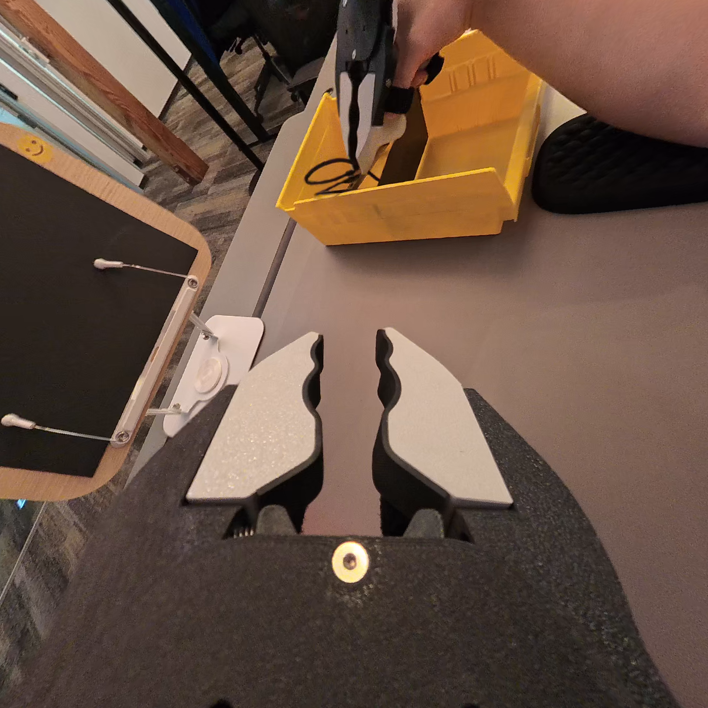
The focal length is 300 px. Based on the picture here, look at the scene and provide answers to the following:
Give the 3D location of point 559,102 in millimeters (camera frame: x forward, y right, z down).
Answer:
(375, 259, -318)

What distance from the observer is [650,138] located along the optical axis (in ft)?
0.943

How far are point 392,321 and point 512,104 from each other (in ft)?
1.055

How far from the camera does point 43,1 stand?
3.035m

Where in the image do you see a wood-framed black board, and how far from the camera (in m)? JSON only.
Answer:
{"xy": [76, 325], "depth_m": 0.312}

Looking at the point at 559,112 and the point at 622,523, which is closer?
the point at 622,523

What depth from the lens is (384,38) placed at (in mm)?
269

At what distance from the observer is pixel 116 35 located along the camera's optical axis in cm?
354.4

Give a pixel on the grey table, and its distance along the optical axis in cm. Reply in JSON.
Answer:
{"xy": [498, 325], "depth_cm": 31.4}

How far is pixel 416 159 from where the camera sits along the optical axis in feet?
1.419

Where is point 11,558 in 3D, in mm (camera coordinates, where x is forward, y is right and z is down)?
(2072, -2389, 1427)

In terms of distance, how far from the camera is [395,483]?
0.071m

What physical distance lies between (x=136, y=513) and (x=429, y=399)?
75 millimetres

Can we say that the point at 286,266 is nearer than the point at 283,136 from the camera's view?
Yes

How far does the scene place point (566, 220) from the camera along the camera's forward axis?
12.54 inches

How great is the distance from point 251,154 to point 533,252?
2.048 meters

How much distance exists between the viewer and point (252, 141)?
96.66 inches

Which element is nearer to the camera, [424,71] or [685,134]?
[685,134]

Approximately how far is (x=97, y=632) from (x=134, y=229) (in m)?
0.416

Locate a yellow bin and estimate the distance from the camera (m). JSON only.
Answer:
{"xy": [402, 218], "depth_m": 0.362}
